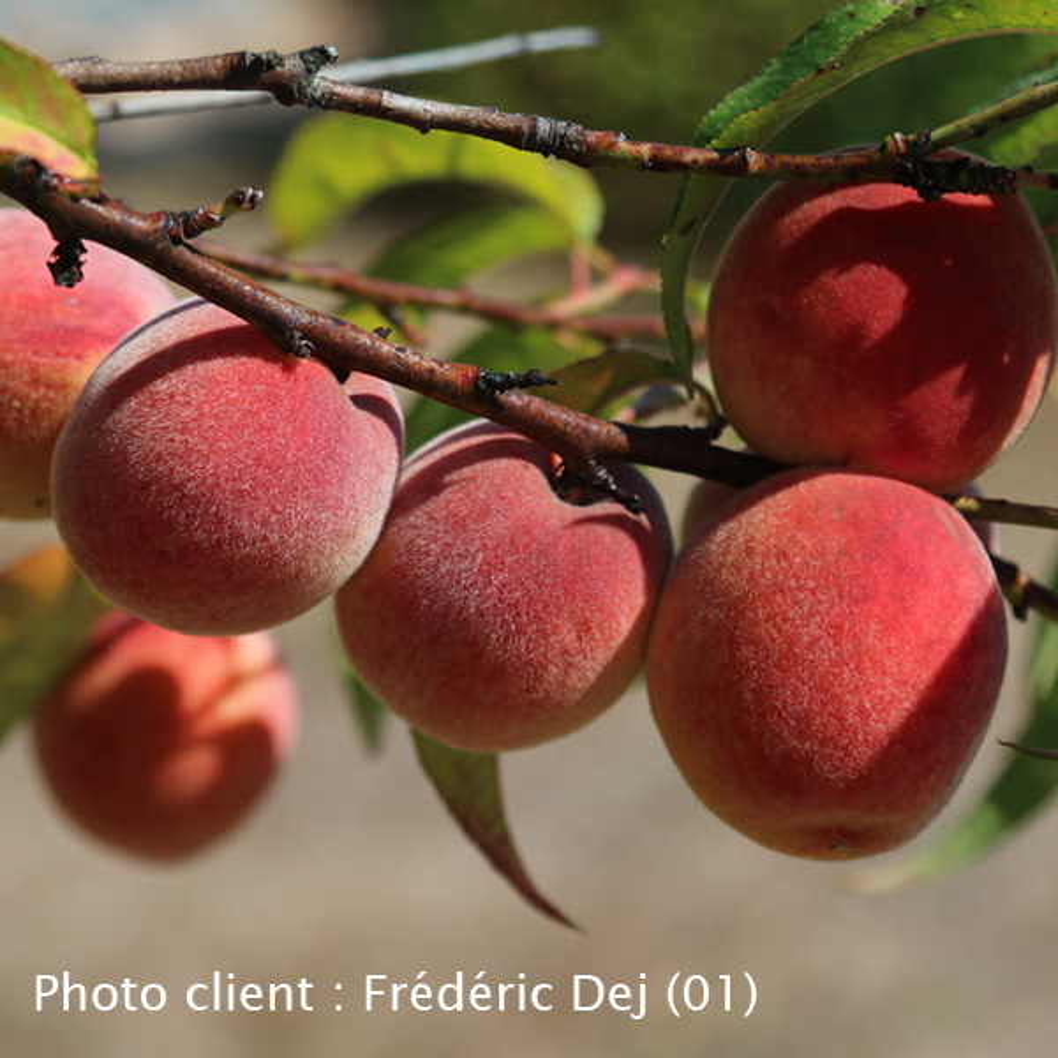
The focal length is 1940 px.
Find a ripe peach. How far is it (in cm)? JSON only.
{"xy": [827, 660], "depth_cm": 31.0}
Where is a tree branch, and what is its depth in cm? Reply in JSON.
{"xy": [450, 297], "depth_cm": 44.7}
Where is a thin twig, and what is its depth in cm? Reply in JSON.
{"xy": [346, 69], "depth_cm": 40.5}
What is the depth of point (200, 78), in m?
0.306
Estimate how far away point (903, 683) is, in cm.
31.0
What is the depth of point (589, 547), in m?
0.325
